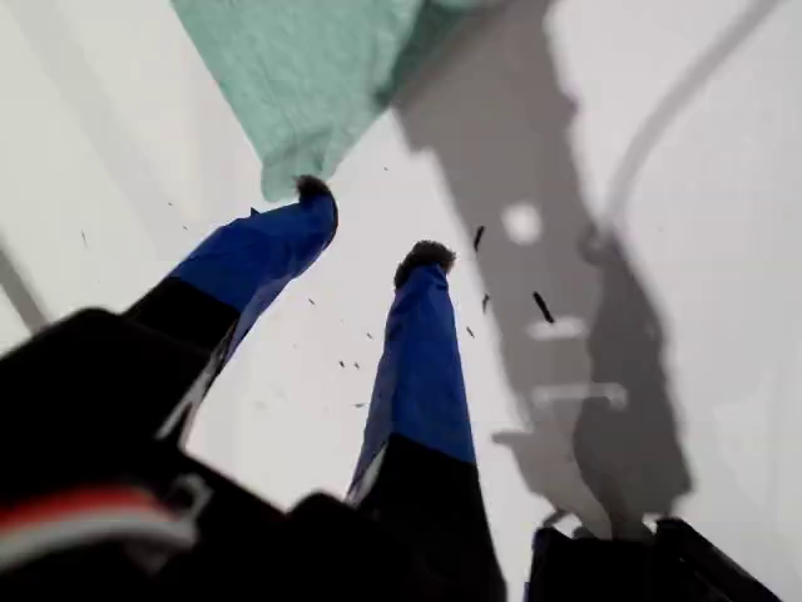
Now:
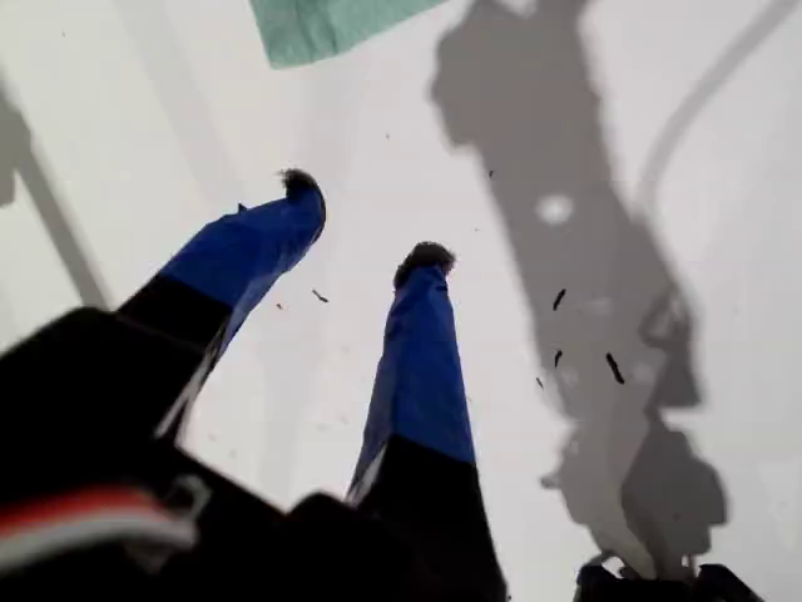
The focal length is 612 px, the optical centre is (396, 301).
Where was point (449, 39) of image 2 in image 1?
out of view
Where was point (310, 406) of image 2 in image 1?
[249, 385]
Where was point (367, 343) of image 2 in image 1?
[297, 310]
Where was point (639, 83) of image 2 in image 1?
out of view
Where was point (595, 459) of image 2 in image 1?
[542, 414]
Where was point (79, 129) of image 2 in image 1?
out of view
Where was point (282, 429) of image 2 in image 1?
[225, 412]
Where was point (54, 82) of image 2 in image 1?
out of view
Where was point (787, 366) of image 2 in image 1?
[729, 293]
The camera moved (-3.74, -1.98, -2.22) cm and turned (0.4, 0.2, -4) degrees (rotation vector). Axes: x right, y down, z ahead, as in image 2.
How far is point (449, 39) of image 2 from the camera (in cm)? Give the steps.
Same point in image 1: out of view, so can't triangulate
Estimated depth ≈ 26.4 cm
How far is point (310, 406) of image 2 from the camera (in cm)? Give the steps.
Same point in image 1: (249, 385)
Lens distortion: small
With the camera's turn undone = (249, 385) rotated by (-0.4, -0.2, 4) degrees = (241, 379)
Shift in x = 241 - 310 = -69 px
Pixels from centre = 241 - 396 = -155 px
Depth = (focal length × move right - pixels from centre × move ahead) / shift = (612 × (-3.74) - (-155) × (-2.22)) / (-69) = (-2288.88 - 344.1) / (-69) = -2632.98 / (-69) = 38.2 cm
